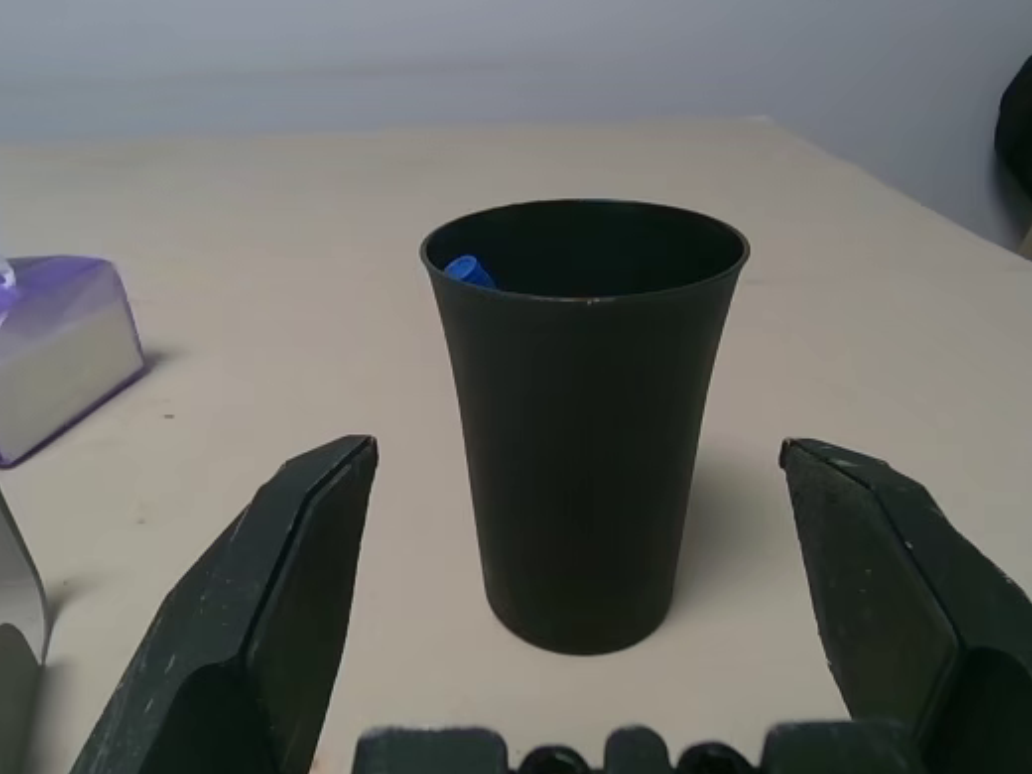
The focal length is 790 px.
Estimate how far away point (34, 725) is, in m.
0.21
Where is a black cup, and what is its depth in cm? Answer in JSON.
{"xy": [584, 356], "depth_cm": 17.5}
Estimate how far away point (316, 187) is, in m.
0.76
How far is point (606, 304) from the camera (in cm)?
16.9
